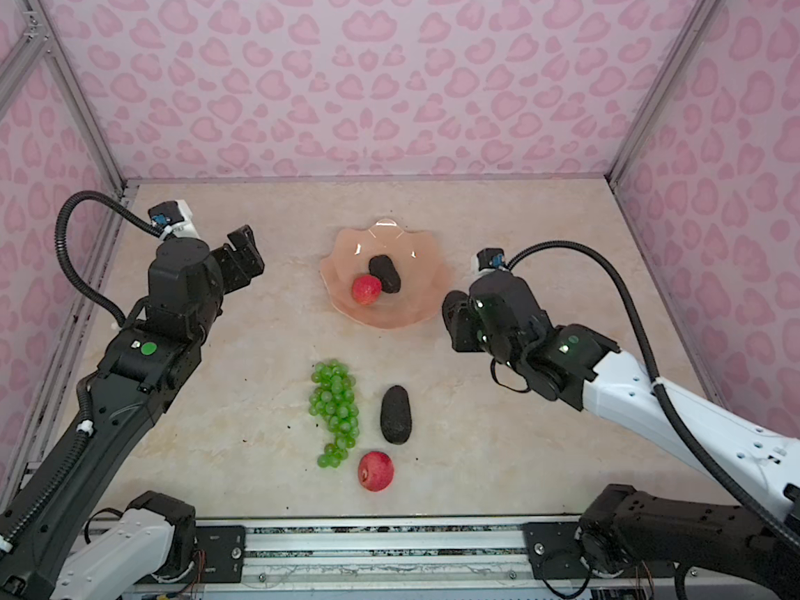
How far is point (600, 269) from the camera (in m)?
0.639
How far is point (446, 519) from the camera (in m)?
0.781
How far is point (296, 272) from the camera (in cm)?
107.2
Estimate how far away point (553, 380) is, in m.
0.562
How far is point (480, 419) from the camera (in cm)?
87.5
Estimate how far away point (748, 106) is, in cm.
87.7
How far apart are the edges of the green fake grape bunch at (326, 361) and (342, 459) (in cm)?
15.5
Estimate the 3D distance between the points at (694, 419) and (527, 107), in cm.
77.9
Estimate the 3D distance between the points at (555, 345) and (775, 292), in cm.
52.3
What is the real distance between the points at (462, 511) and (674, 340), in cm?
52.3
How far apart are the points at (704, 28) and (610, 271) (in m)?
0.618
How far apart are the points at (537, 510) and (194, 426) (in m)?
0.558
